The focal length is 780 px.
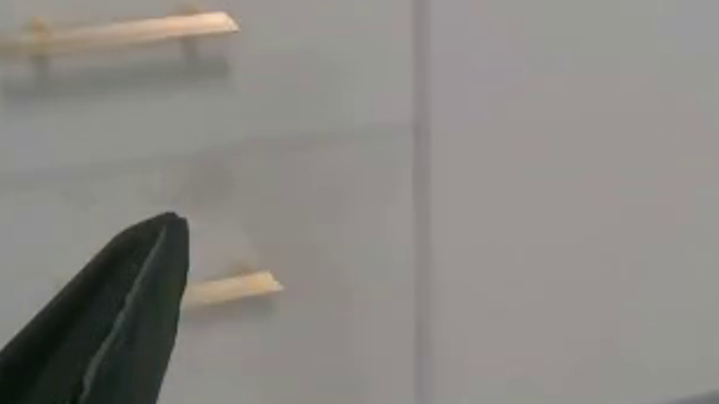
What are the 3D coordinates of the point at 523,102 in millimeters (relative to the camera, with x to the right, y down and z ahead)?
(140, -84, 649)

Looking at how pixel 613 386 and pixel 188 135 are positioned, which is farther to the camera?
pixel 613 386

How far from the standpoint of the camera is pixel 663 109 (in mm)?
685

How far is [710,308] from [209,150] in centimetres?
61.4

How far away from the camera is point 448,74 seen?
24.41 inches

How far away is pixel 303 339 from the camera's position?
2.512 feet

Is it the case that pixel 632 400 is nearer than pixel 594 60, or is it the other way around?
pixel 594 60

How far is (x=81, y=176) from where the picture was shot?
606 millimetres

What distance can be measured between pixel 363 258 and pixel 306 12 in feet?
0.813

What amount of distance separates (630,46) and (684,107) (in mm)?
99

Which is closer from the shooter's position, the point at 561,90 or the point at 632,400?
the point at 561,90

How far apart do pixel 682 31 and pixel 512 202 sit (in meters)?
0.209

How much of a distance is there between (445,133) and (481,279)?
0.609 feet

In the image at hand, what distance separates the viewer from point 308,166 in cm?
64.5

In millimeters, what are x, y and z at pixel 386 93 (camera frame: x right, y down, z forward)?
(23, -86, 620)

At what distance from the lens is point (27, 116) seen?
56.8 cm

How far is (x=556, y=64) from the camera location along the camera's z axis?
2.075 ft

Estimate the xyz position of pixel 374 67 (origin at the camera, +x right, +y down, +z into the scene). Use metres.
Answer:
(0.013, -0.103, 0.603)

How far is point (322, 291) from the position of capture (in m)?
0.731

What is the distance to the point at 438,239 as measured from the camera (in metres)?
0.725

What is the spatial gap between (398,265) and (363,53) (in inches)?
8.87
